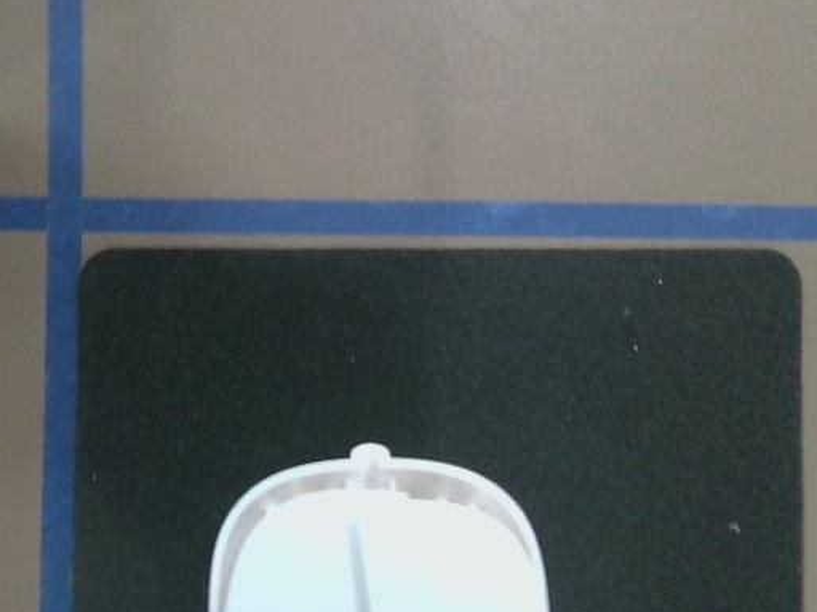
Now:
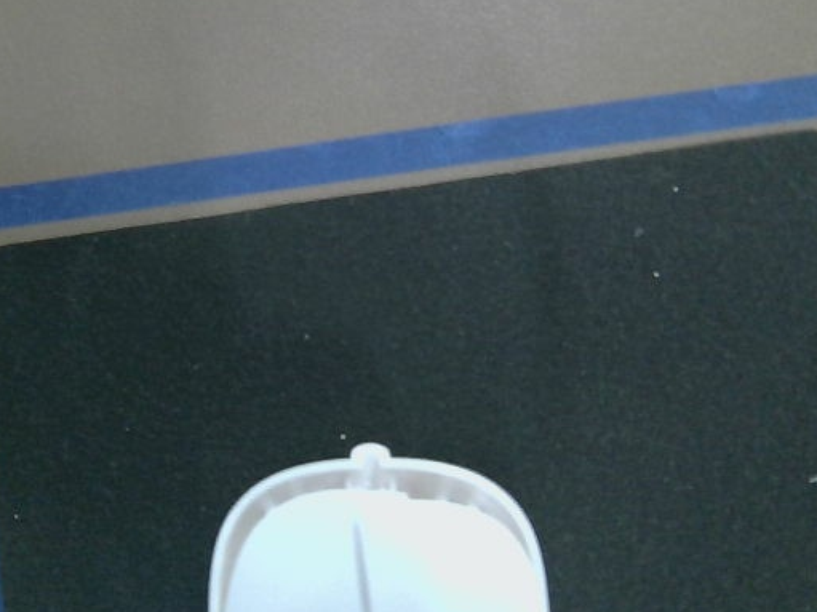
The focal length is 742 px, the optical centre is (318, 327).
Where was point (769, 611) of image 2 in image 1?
out of view
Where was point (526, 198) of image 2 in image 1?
[543, 272]
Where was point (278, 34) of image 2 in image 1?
[363, 108]
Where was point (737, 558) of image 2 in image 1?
[666, 579]
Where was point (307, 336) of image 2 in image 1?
[353, 358]
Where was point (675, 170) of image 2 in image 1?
[662, 266]
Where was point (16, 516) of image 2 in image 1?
[93, 477]
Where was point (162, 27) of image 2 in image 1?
[267, 87]
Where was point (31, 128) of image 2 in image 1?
[146, 154]
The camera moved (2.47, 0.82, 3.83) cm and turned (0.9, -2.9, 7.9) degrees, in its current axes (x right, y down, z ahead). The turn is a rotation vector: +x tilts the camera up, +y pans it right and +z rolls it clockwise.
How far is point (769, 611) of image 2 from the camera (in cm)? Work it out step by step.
In image 1: out of view, so can't triangulate
Depth by eye: about 16.9 cm
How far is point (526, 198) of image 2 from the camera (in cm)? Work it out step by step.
In image 1: (543, 272)
Lens distortion: small
With the camera's turn undone = (543, 272) rotated by (-0.9, 2.9, -7.9) degrees = (575, 249)
Disparity in y = 249 - 198 = 51 px
Pixels from centre = 249 - 327 = -78 px
Depth = (focal length * move down - pixels from centre * move ahead) / disparity = (742 * 0.82 - (-78) * 3.83) / 51 = (608.44 - (-298.74)) / 51 = 907.18 / 51 = 17.8 cm
